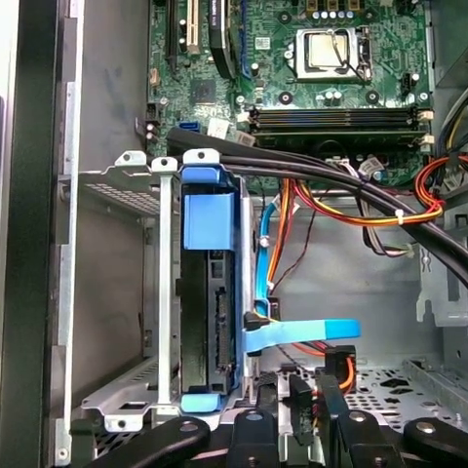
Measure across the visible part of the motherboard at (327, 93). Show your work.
Actual size: about 24.4 cm
Edge pixels: (148, 93), (430, 93)
Size in the image = 430 - 148 = 282 px
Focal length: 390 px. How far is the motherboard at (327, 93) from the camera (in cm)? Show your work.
Depth = focal length * actual size / size in the image = 390 * 24.4 / 282 = 33.7 cm
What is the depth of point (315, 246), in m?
0.339
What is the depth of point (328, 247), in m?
0.339
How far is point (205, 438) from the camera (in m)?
0.100
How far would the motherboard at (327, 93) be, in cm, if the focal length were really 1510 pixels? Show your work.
Depth = focal length * actual size / size in the image = 1510 * 24.4 / 282 = 130.7 cm
